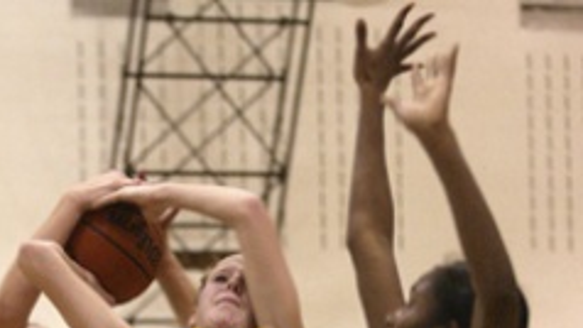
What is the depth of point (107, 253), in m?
7.509
